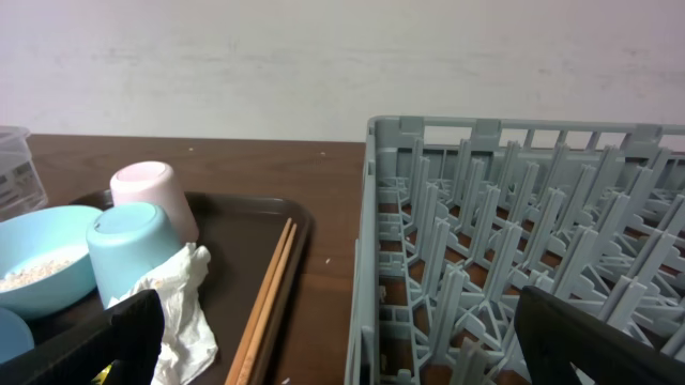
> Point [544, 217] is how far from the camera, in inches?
about 12.1 inches
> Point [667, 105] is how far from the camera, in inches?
about 21.2 inches
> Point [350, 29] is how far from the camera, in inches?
about 20.5 inches
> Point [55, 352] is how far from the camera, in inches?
about 2.4 inches
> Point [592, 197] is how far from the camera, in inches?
about 14.8 inches
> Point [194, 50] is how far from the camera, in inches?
about 21.7 inches
